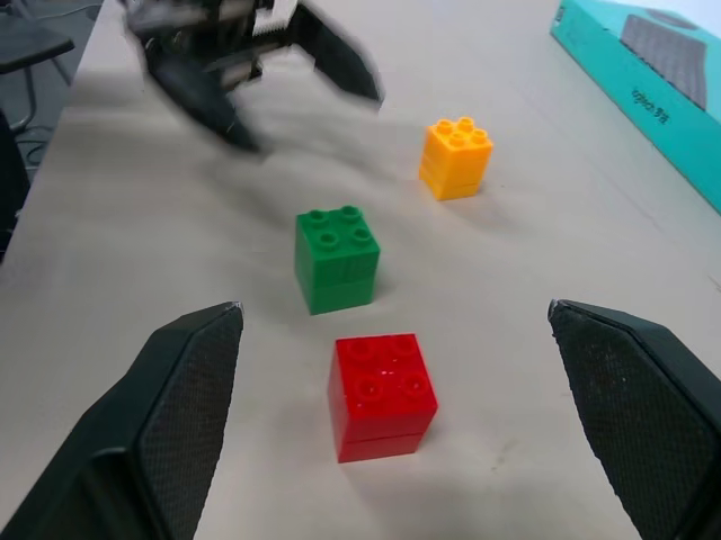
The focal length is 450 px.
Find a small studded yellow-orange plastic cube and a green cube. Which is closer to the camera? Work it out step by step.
Small studded yellow-orange plastic cube: at (456, 152), depth: about 26.5 cm
Green cube: at (336, 246), depth: about 19.0 cm
Compare the depths: 19.0 < 26.5
Closer to the camera: green cube
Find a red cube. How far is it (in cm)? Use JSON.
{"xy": [384, 405], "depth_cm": 14.3}
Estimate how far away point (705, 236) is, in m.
0.30
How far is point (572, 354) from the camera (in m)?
0.09
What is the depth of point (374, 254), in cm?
19.5
